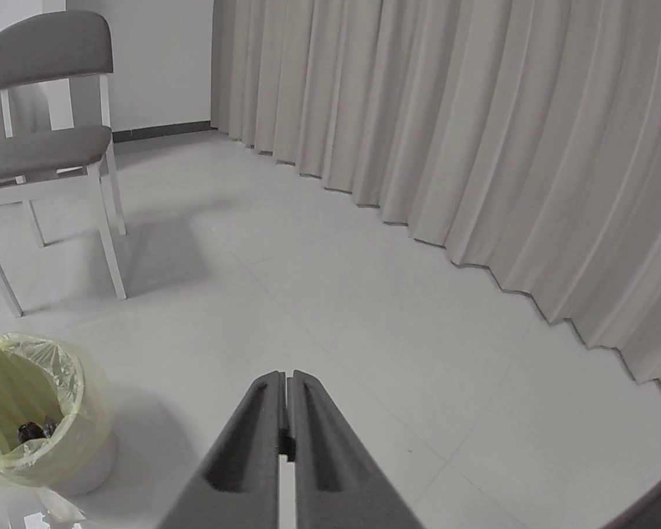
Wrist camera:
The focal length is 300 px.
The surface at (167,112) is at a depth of 194 centimeters.
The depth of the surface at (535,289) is 106 centimeters.
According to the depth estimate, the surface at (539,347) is 90 centimeters from the camera.
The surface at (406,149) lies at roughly 117 centimeters from the camera.
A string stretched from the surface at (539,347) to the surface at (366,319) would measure 59 centimeters.
